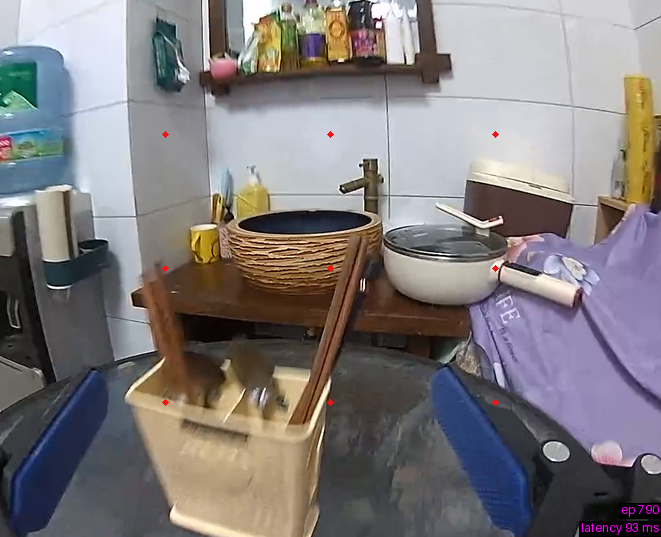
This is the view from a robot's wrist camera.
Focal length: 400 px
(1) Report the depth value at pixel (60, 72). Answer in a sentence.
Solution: From the viewpoint of this photo, pixel (60, 72) is 79.0 centimeters away.
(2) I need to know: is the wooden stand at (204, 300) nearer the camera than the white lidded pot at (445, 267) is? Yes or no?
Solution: no
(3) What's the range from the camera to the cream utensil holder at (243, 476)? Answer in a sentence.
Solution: The depth of the cream utensil holder at (243, 476) is 26.2 centimeters.
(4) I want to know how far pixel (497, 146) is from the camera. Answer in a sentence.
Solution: From where the picture was taken, pixel (497, 146) is about 109.4 centimeters away.
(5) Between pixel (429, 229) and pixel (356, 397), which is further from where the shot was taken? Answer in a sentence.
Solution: For pixel (356, 397) versus pixel (429, 229), the deeper object is pixel (429, 229).
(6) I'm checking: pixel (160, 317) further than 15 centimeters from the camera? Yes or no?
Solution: yes
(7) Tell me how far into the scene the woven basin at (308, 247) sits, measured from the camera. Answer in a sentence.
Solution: The distance between the camera and the woven basin at (308, 247) comes out to 83.6 centimeters.
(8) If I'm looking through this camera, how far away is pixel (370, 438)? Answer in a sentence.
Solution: The photo places pixel (370, 438) at a depth of 45.1 centimeters.
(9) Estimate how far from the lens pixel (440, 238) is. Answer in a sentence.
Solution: The z-distance from the camera to pixel (440, 238) is 86.5 centimeters.
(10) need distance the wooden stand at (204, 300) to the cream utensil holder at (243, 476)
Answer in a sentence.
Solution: distance from the wooden stand at (204, 300) to the cream utensil holder at (243, 476) is roughly 66.7 centimeters
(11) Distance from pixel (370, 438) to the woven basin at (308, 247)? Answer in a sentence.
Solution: The estimated distance from pixel (370, 438) to the woven basin at (308, 247) is 46.7 centimeters.
